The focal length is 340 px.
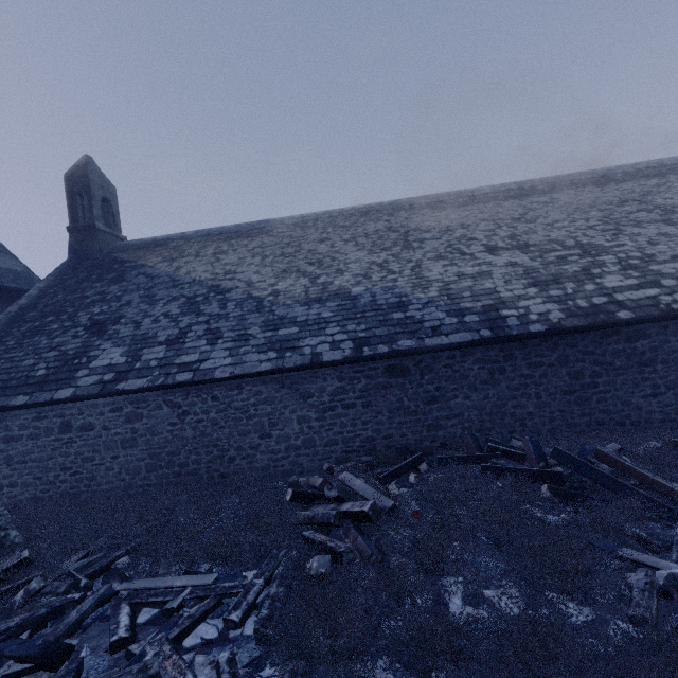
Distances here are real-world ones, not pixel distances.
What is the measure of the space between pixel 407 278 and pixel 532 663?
8641 mm

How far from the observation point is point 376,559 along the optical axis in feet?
15.1

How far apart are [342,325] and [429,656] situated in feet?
22.1

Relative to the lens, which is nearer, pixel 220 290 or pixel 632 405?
pixel 632 405

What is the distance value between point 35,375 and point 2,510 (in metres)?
4.22

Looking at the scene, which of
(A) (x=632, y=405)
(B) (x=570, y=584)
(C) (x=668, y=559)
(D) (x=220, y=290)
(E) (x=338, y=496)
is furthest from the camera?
(D) (x=220, y=290)

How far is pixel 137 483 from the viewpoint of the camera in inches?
331

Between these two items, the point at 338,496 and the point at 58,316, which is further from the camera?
the point at 58,316

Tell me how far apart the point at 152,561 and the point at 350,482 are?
3.48 meters

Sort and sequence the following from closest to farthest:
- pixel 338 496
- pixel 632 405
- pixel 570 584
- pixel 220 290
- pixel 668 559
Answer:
1. pixel 570 584
2. pixel 668 559
3. pixel 338 496
4. pixel 632 405
5. pixel 220 290

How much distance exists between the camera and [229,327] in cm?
951

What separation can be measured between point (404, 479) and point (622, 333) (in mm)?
6166

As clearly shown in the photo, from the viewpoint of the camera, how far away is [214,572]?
485 centimetres

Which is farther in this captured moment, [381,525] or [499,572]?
[381,525]

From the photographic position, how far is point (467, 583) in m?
4.17

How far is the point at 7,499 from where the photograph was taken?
853 centimetres

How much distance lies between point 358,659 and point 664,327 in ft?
30.8

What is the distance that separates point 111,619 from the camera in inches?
165

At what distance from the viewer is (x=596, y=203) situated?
12523 millimetres

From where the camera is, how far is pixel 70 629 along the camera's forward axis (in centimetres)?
423

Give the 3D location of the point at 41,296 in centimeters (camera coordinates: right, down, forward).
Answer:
(-1079, -156, 1231)

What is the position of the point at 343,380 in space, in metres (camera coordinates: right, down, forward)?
(0.12, 1.01, 8.22)

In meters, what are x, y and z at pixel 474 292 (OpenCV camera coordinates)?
(3.67, -1.25, 9.22)
